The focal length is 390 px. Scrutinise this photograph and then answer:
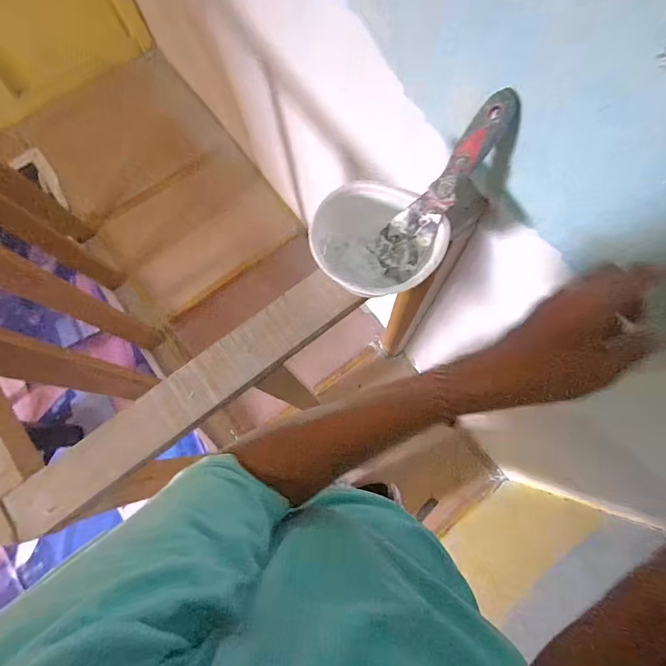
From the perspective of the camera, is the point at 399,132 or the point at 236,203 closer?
the point at 399,132

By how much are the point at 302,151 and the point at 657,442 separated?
89.8cm

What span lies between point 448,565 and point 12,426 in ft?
1.619

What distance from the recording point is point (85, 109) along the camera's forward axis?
185.7cm

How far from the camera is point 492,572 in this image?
85.0 cm

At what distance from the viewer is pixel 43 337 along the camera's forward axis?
53.13 inches

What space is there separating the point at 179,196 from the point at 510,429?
5.119 feet

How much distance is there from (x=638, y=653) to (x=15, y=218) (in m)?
1.756

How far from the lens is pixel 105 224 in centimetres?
155.3

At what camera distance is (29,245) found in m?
1.344

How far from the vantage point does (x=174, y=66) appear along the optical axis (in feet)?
5.966

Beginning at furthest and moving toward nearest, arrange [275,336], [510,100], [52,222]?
[52,222]
[275,336]
[510,100]

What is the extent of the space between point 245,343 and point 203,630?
1.040ft

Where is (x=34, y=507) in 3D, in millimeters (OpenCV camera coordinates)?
(-323, 189, 424)

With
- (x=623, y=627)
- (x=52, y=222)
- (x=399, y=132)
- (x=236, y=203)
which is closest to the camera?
(x=623, y=627)

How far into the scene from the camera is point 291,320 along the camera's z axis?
1.512 feet

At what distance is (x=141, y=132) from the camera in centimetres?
201.1

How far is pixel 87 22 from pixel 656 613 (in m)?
2.418

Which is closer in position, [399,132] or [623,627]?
[623,627]

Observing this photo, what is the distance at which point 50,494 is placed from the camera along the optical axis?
0.423 metres

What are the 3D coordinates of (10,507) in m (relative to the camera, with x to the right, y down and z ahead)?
(-0.348, 0.189, 0.423)

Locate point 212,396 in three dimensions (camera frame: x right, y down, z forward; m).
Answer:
(-0.135, 0.071, 0.442)

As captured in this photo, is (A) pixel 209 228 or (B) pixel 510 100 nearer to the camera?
(B) pixel 510 100
